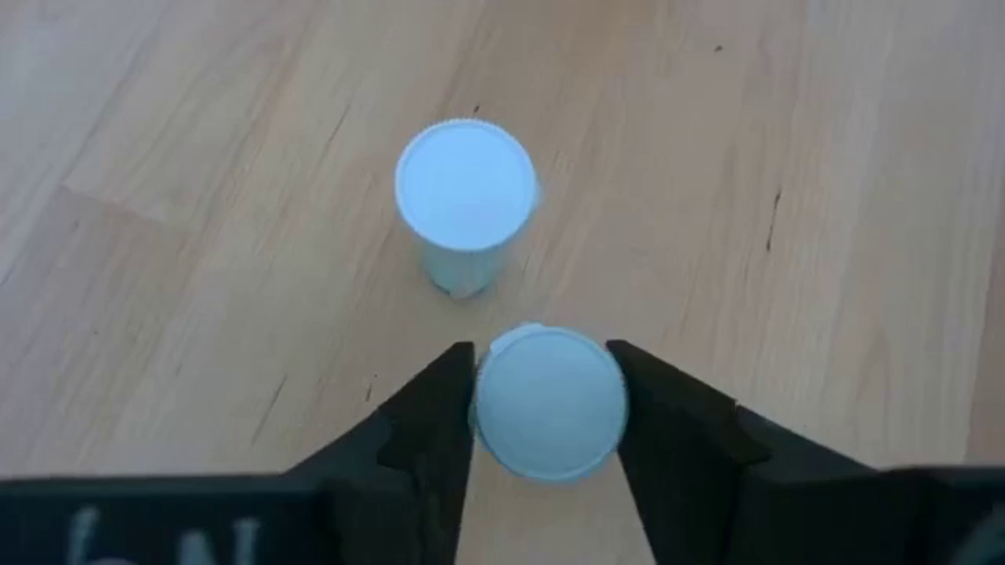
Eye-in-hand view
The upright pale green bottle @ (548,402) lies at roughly 3 inches from the camera.
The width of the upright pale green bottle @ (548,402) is 1 inch.
